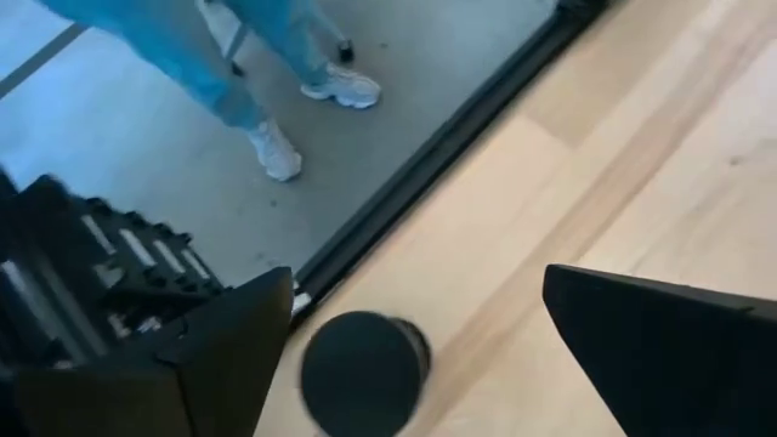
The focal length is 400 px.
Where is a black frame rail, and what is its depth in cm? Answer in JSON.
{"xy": [449, 145], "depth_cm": 26.6}
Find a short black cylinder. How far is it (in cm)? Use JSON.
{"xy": [363, 372], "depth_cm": 13.8}
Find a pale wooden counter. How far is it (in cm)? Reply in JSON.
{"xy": [631, 158], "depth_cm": 25.1}
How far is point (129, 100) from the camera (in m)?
1.361
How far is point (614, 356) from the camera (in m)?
0.081
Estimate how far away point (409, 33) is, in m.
1.294
